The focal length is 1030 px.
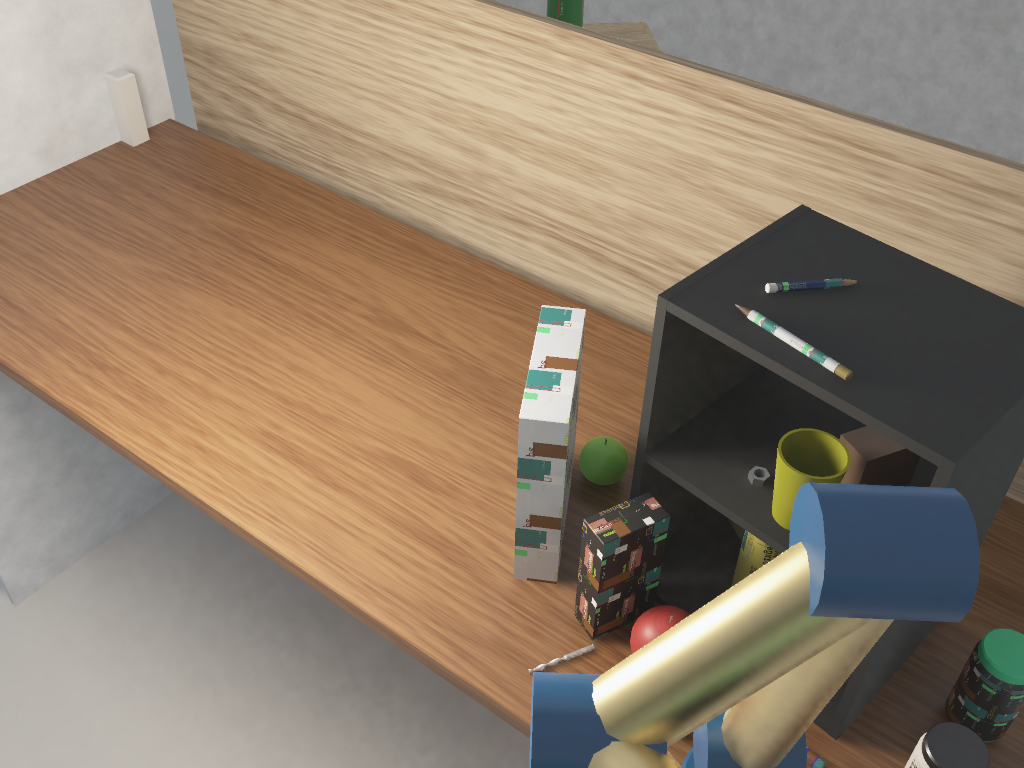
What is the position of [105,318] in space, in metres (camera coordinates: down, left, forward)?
(-0.104, 0.648, 1.650)

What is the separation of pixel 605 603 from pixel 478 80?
916mm

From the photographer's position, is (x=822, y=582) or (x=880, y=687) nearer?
(x=822, y=582)

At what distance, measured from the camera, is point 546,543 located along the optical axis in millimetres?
1223

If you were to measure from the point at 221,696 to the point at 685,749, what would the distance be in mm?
1393

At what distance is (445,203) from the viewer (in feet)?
6.202

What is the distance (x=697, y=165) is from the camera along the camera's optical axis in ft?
4.959

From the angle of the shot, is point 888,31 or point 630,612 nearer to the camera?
point 630,612

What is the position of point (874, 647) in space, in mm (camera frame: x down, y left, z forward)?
(257, -353, 1008)

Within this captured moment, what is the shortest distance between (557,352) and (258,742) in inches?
53.41

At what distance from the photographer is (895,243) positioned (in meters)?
1.384

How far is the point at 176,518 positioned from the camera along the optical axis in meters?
2.583

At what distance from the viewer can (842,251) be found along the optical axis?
1.067m

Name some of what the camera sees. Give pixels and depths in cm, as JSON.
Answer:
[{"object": "cup", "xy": [809, 460], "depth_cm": 105.6}, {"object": "pencil", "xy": [808, 285], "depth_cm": 100.9}]

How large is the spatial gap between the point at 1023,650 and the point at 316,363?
3.337 ft

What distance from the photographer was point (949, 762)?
100.1 cm

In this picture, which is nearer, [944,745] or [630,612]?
[944,745]

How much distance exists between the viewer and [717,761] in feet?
3.138
